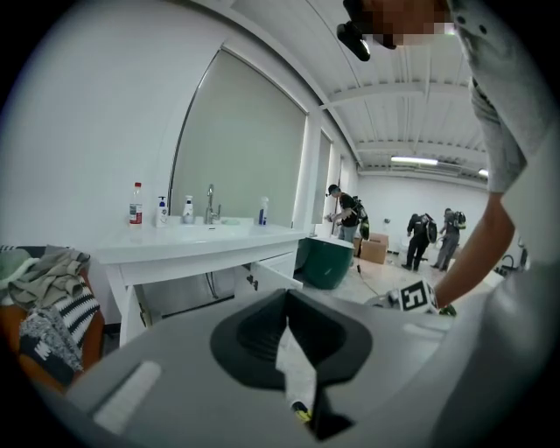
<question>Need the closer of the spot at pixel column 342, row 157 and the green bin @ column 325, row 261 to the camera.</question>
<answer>The green bin @ column 325, row 261.</answer>
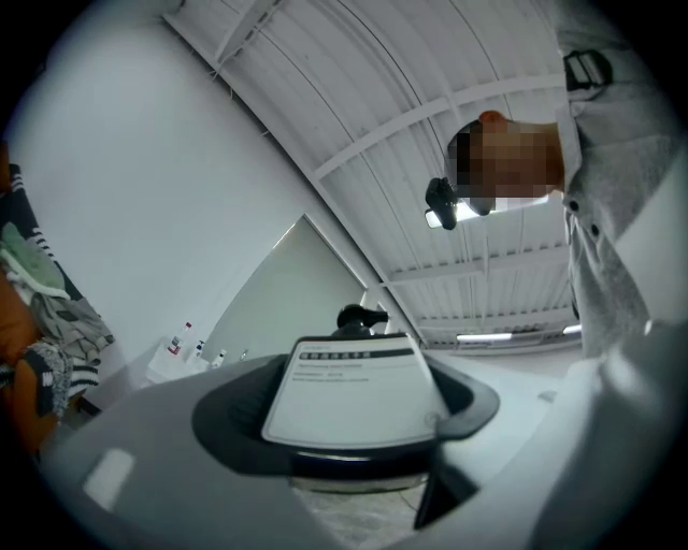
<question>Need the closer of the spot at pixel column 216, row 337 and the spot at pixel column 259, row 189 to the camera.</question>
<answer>The spot at pixel column 216, row 337.</answer>
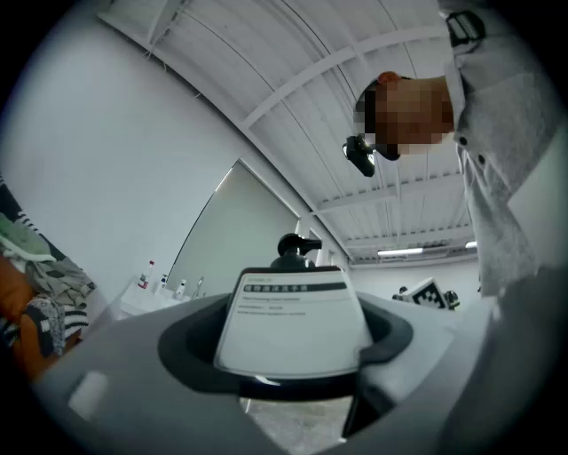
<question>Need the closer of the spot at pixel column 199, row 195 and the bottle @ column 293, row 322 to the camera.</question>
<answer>The bottle @ column 293, row 322.</answer>
